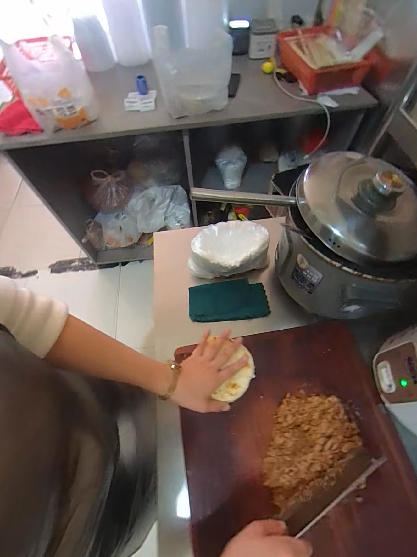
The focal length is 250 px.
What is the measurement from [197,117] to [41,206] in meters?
1.805

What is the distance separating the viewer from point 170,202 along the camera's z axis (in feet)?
4.013

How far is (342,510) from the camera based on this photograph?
394 millimetres

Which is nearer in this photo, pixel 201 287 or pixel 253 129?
pixel 201 287

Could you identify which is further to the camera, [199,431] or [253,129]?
[253,129]

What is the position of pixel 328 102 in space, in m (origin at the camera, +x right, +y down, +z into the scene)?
(0.408, -0.601, 0.849)

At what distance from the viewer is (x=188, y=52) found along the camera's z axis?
0.767 meters

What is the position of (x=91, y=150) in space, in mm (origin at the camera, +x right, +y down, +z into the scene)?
(-568, -622, 1213)

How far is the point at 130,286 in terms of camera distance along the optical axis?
1654mm

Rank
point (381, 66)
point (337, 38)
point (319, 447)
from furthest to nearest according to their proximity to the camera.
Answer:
point (337, 38) → point (381, 66) → point (319, 447)

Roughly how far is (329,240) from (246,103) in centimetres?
73.9

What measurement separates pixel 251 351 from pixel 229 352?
5.6cm

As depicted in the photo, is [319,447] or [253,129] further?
[253,129]

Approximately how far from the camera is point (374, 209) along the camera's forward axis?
1.303 feet

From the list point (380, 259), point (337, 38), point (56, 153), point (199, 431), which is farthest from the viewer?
point (56, 153)

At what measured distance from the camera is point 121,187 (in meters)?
1.375

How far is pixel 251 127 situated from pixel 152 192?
0.537 metres

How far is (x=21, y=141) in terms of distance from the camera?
0.838 meters

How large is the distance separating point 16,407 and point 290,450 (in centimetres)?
41.3

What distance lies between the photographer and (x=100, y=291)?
5.381 feet

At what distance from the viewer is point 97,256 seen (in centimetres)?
155.5

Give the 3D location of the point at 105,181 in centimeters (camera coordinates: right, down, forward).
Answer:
(-53.5, -50.1, 129.3)

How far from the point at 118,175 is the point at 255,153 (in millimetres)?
722
